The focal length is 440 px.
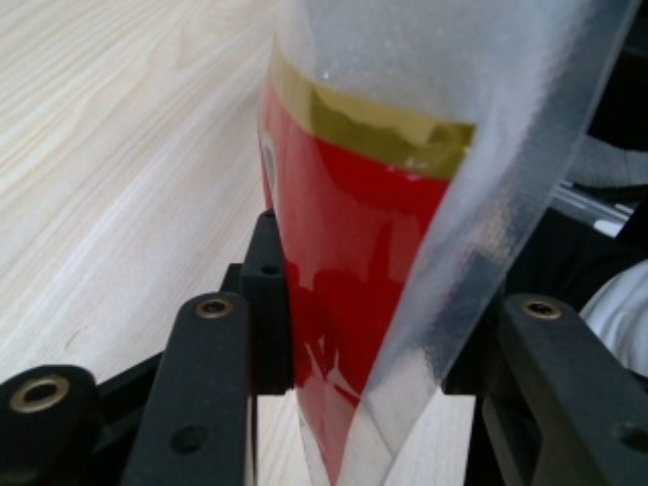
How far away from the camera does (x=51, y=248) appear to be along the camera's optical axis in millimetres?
211

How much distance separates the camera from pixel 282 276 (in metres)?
0.084

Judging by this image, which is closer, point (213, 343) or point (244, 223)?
point (213, 343)

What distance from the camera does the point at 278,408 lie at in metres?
0.191

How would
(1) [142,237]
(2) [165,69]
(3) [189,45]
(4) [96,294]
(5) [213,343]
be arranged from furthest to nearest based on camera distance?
1. (3) [189,45]
2. (2) [165,69]
3. (1) [142,237]
4. (4) [96,294]
5. (5) [213,343]

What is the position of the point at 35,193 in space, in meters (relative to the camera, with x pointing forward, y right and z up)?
(0.227, -0.149, 0.026)

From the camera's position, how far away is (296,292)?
8.2cm

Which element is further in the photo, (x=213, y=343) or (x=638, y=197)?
(x=638, y=197)

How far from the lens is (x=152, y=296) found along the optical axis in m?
0.208

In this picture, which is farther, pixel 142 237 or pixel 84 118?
pixel 84 118

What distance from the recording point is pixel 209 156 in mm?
267

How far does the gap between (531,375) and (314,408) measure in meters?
0.042

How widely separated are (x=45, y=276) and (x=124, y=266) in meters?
0.034

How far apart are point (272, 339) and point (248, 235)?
159 mm

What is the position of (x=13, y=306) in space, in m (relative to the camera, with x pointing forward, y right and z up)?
(0.192, -0.136, -0.028)

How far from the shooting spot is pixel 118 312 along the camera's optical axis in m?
0.200

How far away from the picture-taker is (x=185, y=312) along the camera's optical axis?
0.074 m

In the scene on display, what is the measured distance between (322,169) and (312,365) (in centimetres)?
3.8

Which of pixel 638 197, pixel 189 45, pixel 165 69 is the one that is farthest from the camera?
pixel 638 197

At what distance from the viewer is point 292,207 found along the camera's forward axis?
0.080 m

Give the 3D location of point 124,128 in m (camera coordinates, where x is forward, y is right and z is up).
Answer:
(0.265, -0.120, 0.069)

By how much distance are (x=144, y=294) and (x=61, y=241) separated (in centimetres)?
5.0

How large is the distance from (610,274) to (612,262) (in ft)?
0.060
